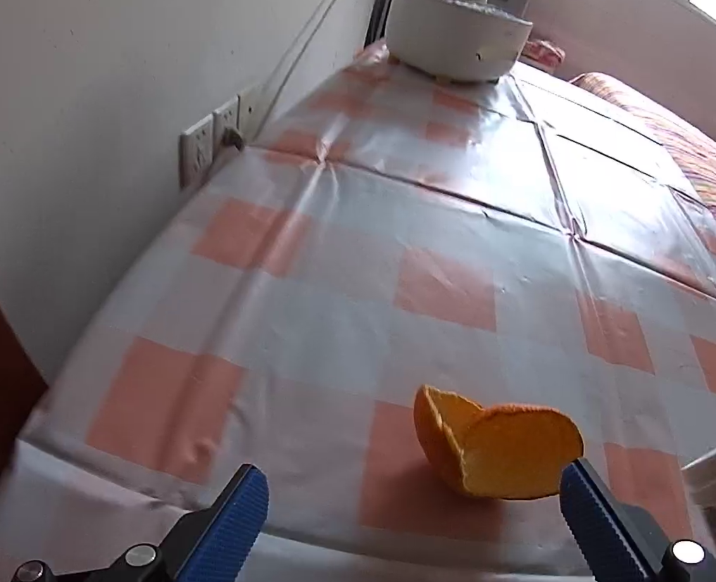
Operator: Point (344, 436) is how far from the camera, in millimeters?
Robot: 162 millimeters
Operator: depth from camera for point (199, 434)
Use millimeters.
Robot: 152 millimeters
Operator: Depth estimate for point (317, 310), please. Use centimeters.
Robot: 20.7 centimeters
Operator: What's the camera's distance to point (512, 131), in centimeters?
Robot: 44.6 centimeters
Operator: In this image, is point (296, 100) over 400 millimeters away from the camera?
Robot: yes
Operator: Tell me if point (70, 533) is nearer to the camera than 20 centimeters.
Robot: yes
